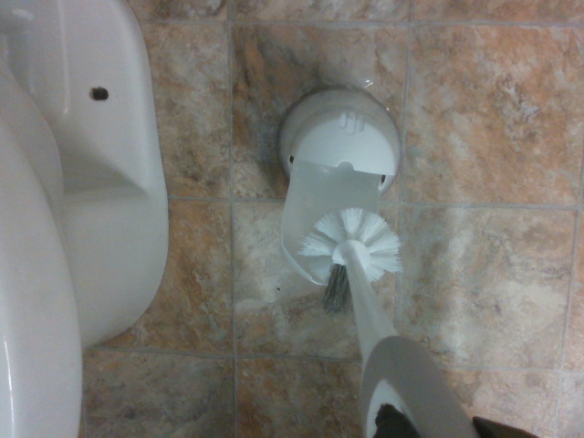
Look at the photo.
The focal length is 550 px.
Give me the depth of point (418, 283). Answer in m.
Somewhere near 0.597 m.

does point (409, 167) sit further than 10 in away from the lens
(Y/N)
Y

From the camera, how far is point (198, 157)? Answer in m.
Depth: 0.592 m.

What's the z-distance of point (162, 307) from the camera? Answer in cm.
It's roughly 62.2 cm from the lens.

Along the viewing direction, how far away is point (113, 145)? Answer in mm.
Looks like 569 mm.

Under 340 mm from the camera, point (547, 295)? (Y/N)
N

